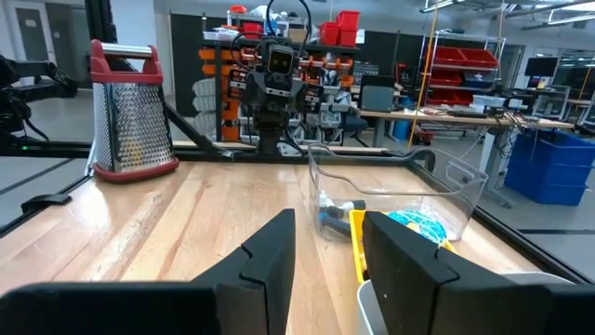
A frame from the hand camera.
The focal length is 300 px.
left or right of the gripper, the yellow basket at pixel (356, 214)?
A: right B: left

A

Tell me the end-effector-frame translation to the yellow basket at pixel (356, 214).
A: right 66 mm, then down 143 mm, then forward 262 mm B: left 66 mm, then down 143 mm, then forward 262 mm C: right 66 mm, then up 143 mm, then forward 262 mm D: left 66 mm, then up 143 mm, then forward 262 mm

A

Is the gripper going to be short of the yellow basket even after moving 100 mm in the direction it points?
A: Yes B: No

A

